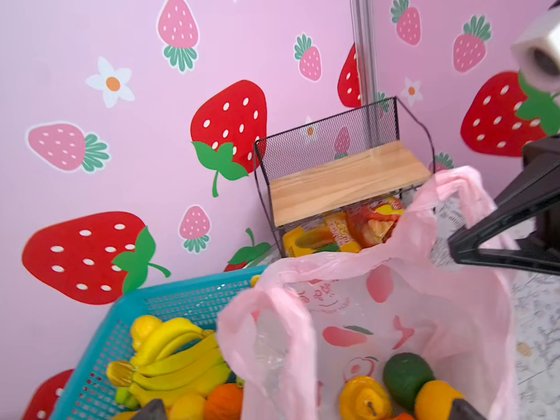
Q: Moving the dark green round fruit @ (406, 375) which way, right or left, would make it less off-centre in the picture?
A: left
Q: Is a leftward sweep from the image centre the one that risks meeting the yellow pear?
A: no
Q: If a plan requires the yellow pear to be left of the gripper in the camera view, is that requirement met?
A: no
